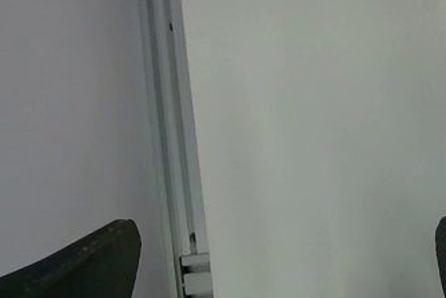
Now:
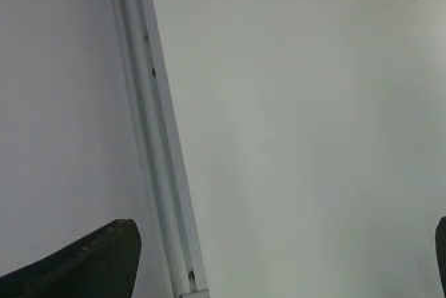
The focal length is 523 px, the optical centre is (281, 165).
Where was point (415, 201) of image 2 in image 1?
[430, 180]
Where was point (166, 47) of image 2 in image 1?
[185, 1]
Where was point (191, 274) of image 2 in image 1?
[192, 236]
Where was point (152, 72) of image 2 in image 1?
[170, 27]
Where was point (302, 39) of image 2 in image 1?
[327, 3]
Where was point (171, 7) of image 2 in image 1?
out of view
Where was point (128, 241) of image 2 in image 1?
on the gripper
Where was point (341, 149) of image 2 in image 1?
[357, 120]
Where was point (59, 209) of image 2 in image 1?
[63, 157]
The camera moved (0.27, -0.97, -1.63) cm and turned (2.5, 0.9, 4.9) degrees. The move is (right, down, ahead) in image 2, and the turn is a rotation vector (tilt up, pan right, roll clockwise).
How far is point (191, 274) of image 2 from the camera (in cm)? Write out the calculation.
Same point in image 1: (192, 236)
Lens distortion: small
Without the rotation = (192, 236) rotated by (-2.5, -0.9, -4.9) degrees = (190, 267)
Shift in y = 267 - 274 = -7 px, too small to triangulate
Depth by eye ~ 55.7 cm
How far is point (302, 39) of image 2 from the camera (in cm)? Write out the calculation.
Same point in image 1: (327, 3)
Lens distortion: small
Without the rotation = (327, 3) rotated by (-2.5, -0.9, -4.9) degrees = (305, 25)
Shift in y = 25 - 39 = -14 px
Pixels from centre = 25 - 165 = -140 px
Depth = (focal length * move down - pixels from centre * move ahead) / shift = (523 * (-0.97) - (-140) * (-1.63)) / (-14) = (-507.31 - 228.2) / (-14) = -735.51 / (-14) = 52.5 cm
